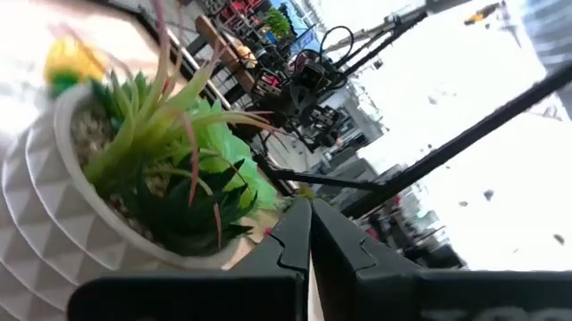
- Would cropping away the left half of this picture keep the potted succulent near (134, 184) in view?
= no
- Which side of the potted succulent near (134, 184) do I put my fingers on to slide it closer to the gripper, left or right, in the camera view?
= left
